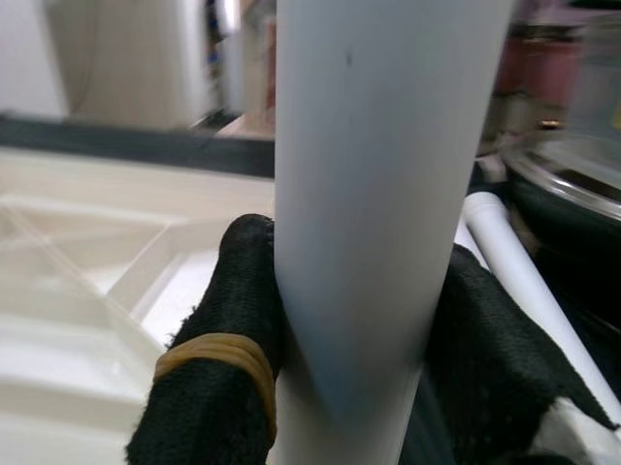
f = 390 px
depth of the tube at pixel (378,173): 6 cm.
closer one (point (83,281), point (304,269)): Point (304,269).
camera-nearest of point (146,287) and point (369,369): Point (369,369).
